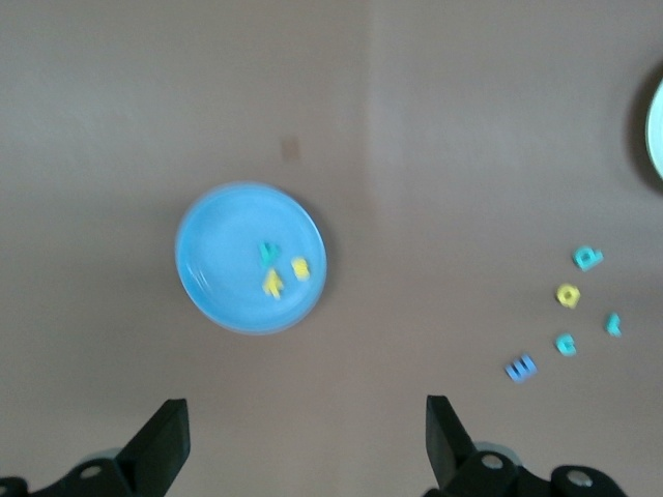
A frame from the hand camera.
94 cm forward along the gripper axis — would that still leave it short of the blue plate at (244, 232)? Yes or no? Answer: No.
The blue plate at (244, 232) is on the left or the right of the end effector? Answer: Left.
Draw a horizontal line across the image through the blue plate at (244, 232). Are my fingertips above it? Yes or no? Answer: No.
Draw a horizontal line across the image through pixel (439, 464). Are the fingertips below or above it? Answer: Above.
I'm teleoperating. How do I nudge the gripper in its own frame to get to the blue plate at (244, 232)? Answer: Left: 11.1 cm / up: 5.7 cm / forward: 38.1 cm.
